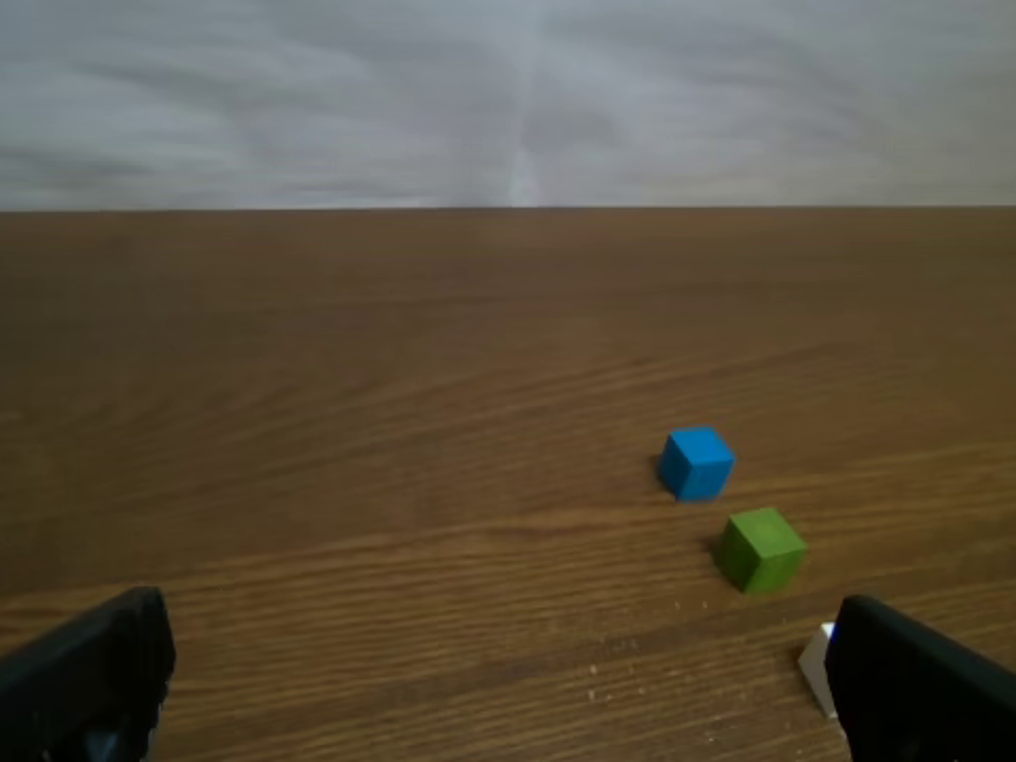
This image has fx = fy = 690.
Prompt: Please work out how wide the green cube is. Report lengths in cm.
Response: approx. 4.0 centimeters

